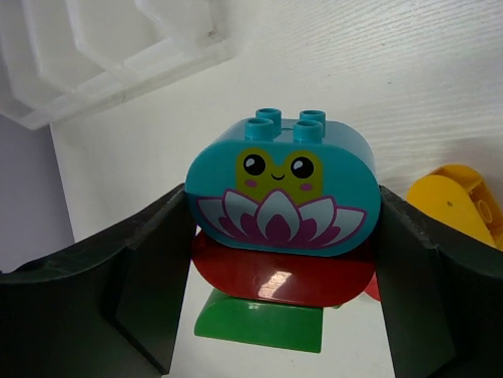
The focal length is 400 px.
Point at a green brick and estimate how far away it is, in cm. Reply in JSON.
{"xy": [231, 319], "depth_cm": 13.7}
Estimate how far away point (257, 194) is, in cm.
12.3
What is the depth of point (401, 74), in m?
0.253
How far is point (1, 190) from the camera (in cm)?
66.2
